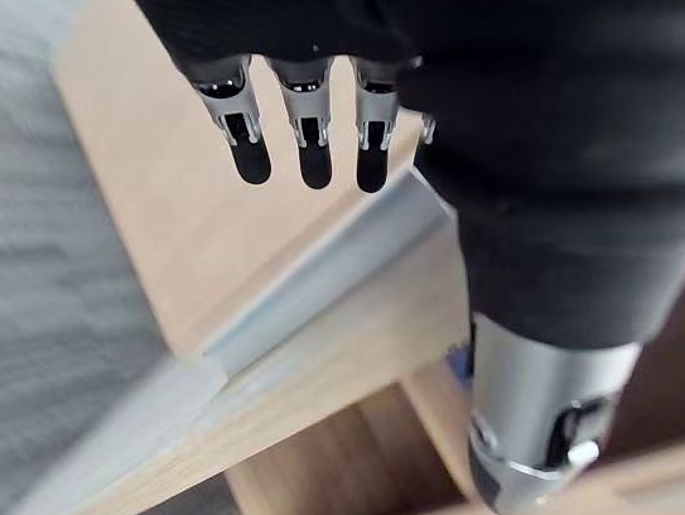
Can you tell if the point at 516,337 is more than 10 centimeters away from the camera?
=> No
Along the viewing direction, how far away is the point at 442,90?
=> Somewhere near 5.1 centimeters.
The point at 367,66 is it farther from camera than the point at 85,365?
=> No
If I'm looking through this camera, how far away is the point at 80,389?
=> Around 66.0 centimeters.
